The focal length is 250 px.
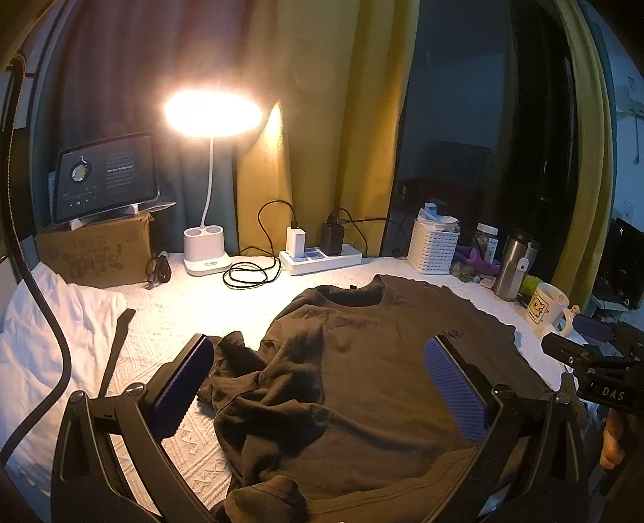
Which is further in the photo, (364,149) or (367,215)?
(367,215)

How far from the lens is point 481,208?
0.685 meters

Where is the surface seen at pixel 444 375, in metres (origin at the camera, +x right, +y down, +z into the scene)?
(0.051, 0.045, 0.085)

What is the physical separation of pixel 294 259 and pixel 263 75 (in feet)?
1.259

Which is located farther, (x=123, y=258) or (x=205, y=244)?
(x=205, y=244)

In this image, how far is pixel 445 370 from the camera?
0.085 metres

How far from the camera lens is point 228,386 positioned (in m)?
0.216

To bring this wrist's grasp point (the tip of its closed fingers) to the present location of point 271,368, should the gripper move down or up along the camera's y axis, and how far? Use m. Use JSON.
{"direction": "down", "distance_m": 0.075}

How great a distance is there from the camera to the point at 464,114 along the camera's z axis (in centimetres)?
57.4

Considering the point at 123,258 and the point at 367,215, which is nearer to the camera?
the point at 123,258

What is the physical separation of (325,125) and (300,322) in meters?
0.396

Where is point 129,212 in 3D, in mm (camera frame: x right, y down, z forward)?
(-358, -102, 356)

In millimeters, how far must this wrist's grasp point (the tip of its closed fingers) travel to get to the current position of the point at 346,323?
261

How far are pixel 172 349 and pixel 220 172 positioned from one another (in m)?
0.349

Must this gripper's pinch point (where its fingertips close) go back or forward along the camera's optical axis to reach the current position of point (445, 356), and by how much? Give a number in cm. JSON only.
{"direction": "back", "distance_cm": 4.4}

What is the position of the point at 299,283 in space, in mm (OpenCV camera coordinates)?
(-42, 35, 493)

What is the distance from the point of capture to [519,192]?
699 mm

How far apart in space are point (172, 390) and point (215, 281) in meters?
0.423

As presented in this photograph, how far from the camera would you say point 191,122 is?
1.087ft

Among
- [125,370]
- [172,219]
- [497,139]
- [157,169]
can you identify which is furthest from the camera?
[497,139]

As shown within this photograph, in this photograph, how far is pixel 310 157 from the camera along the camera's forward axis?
48.6cm

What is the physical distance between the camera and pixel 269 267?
53.9 centimetres

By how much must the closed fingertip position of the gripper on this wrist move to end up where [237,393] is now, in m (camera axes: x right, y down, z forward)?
(-0.080, 0.088, 0.078)

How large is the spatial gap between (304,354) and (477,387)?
245 mm

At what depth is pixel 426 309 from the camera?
0.426 m

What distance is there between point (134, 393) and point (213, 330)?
301mm

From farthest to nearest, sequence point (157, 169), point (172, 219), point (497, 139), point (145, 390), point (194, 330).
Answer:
point (497, 139), point (172, 219), point (157, 169), point (194, 330), point (145, 390)
